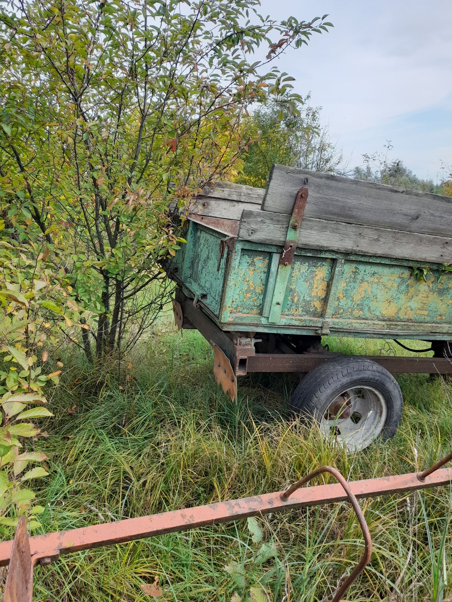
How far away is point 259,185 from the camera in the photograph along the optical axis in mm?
10734

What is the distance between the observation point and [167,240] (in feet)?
10.5

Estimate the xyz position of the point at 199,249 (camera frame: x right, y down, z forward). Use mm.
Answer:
(-220, -426, 3309)

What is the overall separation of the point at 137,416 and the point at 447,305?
2505 millimetres

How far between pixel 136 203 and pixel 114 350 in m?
1.64

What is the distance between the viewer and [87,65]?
261 cm

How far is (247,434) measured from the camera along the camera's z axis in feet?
9.91

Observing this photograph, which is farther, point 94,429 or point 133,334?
point 133,334

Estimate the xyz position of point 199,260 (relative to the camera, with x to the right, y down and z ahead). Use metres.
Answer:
(-0.22, -0.33, 3.29)

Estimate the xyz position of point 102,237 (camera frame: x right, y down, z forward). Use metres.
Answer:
(-1.10, -0.57, 3.55)

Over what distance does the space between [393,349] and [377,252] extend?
2688 mm

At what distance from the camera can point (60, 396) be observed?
318 centimetres

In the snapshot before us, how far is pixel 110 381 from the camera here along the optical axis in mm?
3381

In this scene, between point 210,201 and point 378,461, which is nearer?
point 378,461

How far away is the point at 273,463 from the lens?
245cm

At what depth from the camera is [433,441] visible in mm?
2746

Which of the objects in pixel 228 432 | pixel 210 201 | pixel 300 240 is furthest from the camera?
pixel 210 201

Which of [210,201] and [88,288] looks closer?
[88,288]

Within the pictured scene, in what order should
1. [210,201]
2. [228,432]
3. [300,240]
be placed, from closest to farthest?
[300,240] < [228,432] < [210,201]

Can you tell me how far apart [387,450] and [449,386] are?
1338 mm

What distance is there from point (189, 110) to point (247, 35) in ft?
2.14

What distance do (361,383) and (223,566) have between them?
1.50 meters

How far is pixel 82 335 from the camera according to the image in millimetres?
3506
